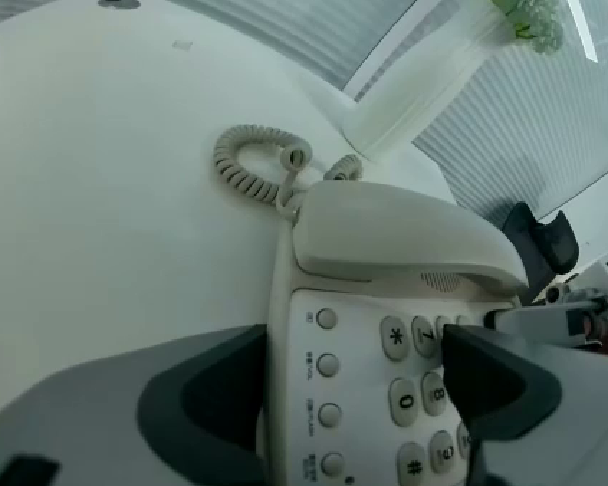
**depth check: point (338, 61) beyond point (263, 268)? Return a boolean.**
true

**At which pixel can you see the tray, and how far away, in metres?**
I can't tell, because I don't see any tray.

**Is there a pale vase in this image? Return a boolean.**
true

